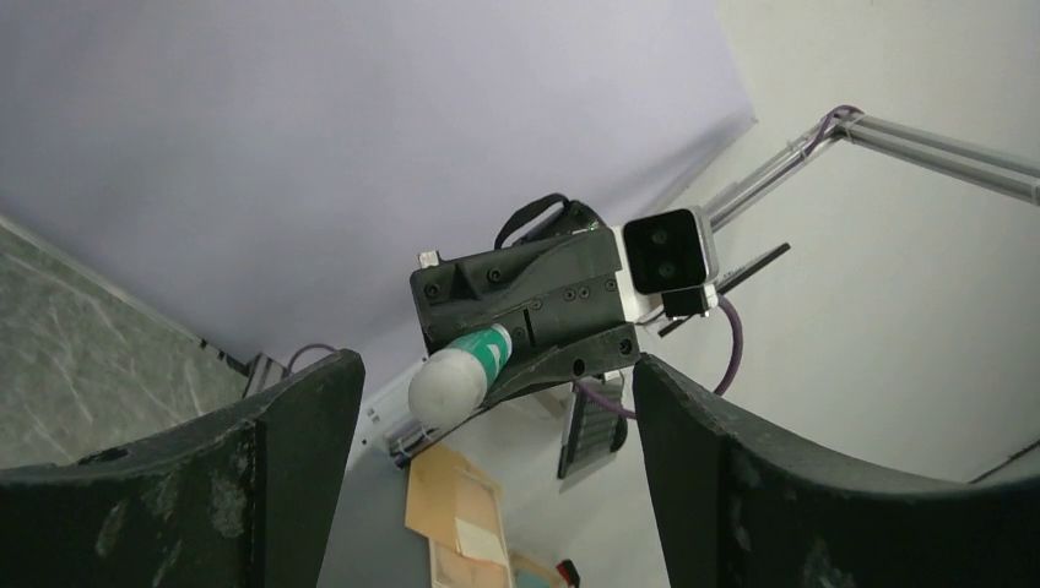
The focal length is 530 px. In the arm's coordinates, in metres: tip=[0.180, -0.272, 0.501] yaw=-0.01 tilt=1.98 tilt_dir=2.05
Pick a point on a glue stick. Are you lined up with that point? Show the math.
Glue stick: pixel (460, 370)
Where the gripper would land if it went straight down: (486, 368)
Offset right in the image ≈ -0.008 m
Offset up in the image ≈ -0.013 m
Image right, in the arm's axes = (cos(yaw), sin(yaw)) = (cos(-0.01), sin(-0.01)) = (1.000, -0.010)
Image up, in the arm's axes = (-sin(yaw), cos(yaw)) = (0.010, 1.000)
Move = offset right · image right + offset up · image up = -0.008 · (1.000, -0.010) + (-0.013) · (0.010, 1.000) = (-0.008, -0.013) m
Target = tip + move = (0.180, -0.272) + (-0.008, -0.013) = (0.172, -0.285) m
Distance to move = √((-0.008)² + (-0.013)²) = 0.015 m
Lined up (within 0.02 m)? 0.015 < 0.02, so yes
